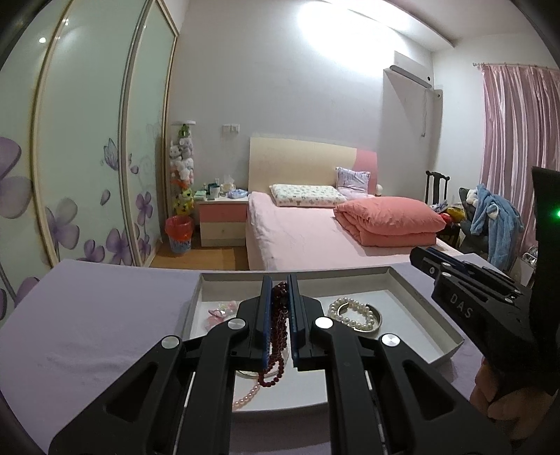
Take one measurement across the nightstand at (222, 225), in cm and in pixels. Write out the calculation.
Actual size ~ 46.7 cm
Edge pixels: (222, 196), (223, 246)
Apparent size = sqrt((223 - 222)**2 + (246 - 196)**2) = 50 px
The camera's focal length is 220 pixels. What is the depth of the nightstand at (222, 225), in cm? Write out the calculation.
Depth = focal length * actual size / apparent size = 220 * 46.7 / 50 = 205.5 cm
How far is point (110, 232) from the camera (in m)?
1.02
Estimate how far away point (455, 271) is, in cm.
10.9
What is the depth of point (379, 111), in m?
2.17
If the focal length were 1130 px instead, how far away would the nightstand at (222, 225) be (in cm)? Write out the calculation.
Depth = focal length * actual size / apparent size = 1130 * 46.7 / 50 = 1055.4 cm
